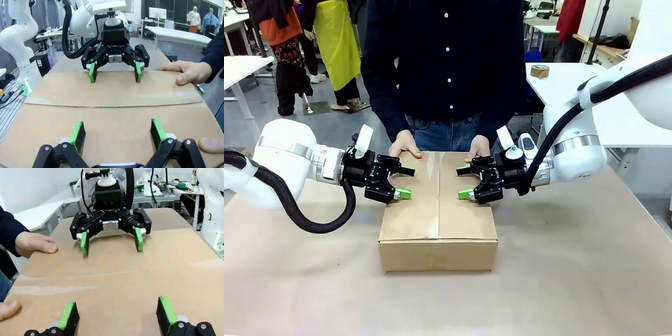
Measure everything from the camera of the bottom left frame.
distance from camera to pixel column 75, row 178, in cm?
The depth is 263 centimetres.
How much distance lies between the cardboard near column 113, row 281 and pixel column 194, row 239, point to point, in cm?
About 18 centimetres.
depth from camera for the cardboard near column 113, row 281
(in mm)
The depth is 184 millimetres.
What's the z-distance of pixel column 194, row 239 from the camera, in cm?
The camera is 25 centimetres from pixel column 194, row 239.
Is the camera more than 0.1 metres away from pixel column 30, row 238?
Yes.
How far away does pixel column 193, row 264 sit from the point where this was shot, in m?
It's about 0.19 metres away.
